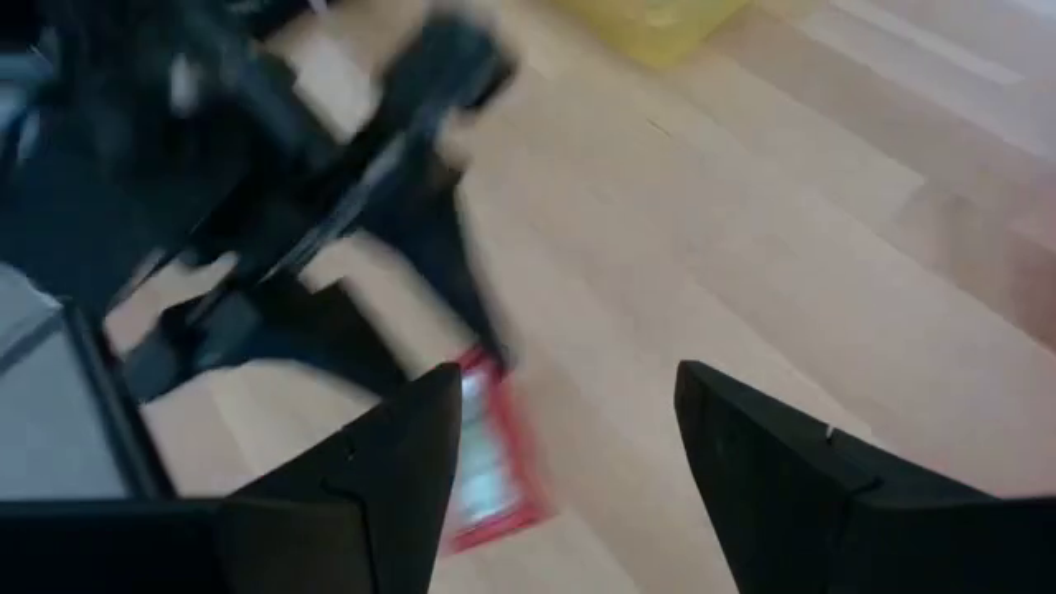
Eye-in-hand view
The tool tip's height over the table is 20.2 cm.
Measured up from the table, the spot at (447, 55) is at 20.6 cm.
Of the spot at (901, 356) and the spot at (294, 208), the spot at (294, 208) is higher.
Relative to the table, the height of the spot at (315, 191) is 18.0 cm.
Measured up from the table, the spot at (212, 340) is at 15.7 cm.
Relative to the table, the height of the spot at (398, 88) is 20.3 cm.
